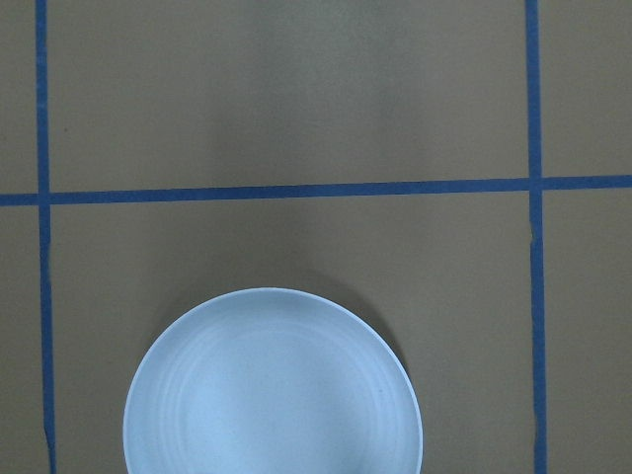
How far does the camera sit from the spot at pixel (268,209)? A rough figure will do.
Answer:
Roughly 37 centimetres from the viewpoint.
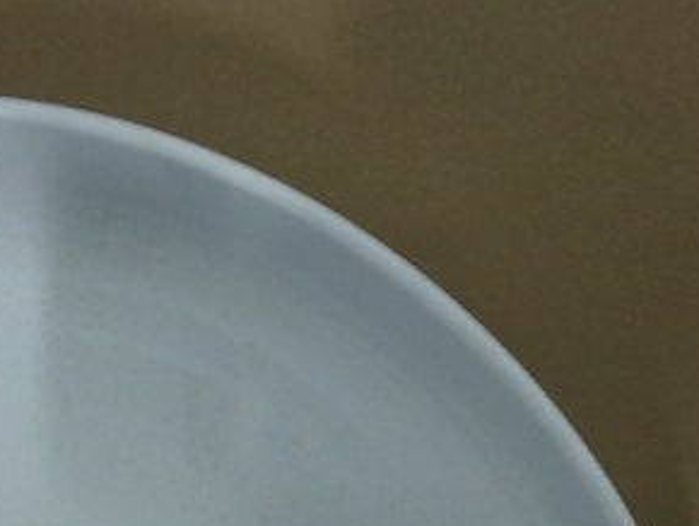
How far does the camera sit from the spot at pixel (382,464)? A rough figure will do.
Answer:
Roughly 18 centimetres from the viewpoint.
